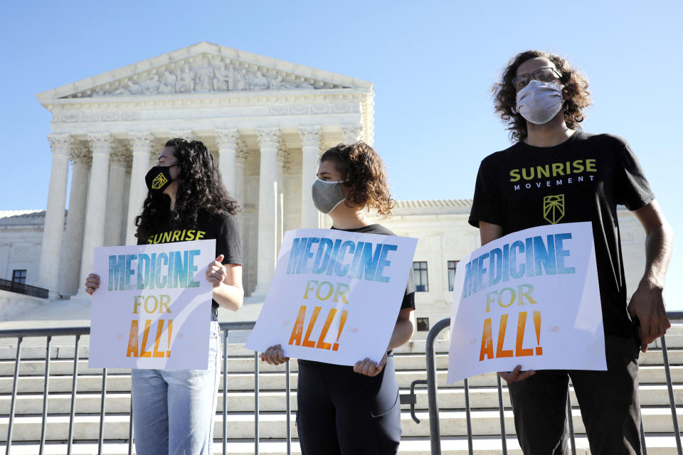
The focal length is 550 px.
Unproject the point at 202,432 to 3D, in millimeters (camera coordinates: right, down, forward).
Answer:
(-834, 1231, 3275)

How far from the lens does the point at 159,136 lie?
34.2 meters

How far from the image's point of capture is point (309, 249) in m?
3.20

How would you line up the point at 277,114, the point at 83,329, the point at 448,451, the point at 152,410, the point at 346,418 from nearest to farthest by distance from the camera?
the point at 346,418
the point at 152,410
the point at 83,329
the point at 448,451
the point at 277,114

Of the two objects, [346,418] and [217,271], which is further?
[217,271]

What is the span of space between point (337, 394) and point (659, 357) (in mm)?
8837

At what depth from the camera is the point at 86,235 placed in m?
32.5

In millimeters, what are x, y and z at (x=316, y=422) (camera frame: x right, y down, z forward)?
(-128, 1019, 2848)

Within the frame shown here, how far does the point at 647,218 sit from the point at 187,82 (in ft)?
115

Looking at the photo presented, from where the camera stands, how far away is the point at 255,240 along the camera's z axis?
36.7 meters

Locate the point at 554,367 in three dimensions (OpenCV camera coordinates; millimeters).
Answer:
(980, 643, 2510)

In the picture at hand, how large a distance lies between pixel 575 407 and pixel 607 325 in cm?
658

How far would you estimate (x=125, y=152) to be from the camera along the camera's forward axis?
36031mm

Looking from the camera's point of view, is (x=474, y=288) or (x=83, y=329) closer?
(x=474, y=288)

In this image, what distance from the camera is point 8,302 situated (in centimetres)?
2711

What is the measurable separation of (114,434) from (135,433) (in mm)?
5413

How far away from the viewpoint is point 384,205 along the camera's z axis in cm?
333

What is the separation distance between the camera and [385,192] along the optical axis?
3.32 metres

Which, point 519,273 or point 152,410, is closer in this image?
point 519,273

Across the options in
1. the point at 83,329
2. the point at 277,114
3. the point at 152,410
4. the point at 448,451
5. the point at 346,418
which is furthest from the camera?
the point at 277,114

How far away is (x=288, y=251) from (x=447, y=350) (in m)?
8.74

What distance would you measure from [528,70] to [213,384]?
8.94 ft

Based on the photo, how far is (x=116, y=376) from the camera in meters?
9.52
